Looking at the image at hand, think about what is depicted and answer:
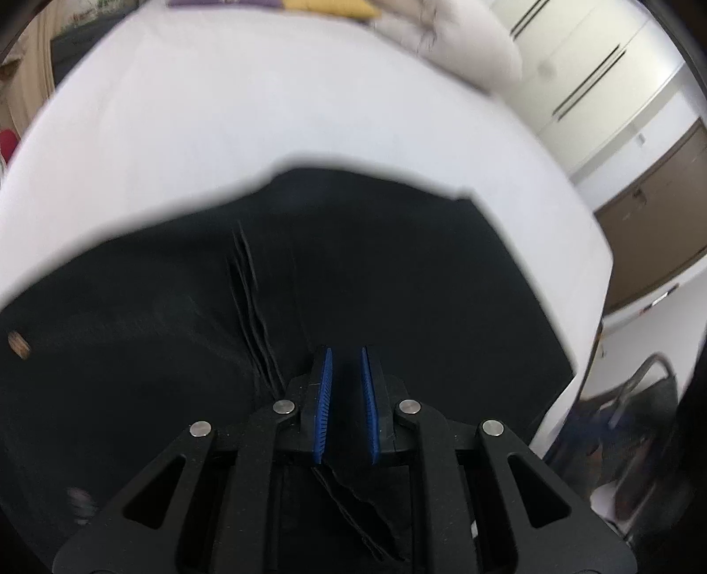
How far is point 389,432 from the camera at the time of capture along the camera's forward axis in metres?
0.073

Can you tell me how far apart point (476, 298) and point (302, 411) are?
19.1 cm

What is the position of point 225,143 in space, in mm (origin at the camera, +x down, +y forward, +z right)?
(-132, 210, -108)

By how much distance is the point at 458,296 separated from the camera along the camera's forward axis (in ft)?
0.695

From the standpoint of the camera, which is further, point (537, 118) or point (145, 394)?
point (537, 118)

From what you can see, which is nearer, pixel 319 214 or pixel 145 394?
pixel 145 394

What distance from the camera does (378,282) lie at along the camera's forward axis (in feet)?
0.619

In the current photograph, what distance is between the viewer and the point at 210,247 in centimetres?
15.8

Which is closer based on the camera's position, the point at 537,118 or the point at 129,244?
the point at 129,244

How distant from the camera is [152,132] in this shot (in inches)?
7.38

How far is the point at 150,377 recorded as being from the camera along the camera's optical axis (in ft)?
0.372

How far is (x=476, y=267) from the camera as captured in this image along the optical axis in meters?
0.241

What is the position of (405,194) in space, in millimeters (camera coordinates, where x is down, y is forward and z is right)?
(-90, 248, 60)

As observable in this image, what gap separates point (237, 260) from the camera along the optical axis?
15.9 cm

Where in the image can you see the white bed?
(265, 111)

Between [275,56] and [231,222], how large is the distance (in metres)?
0.457

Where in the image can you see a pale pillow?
(464, 44)

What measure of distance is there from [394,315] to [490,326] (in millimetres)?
97

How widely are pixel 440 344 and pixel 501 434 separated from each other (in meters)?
0.125
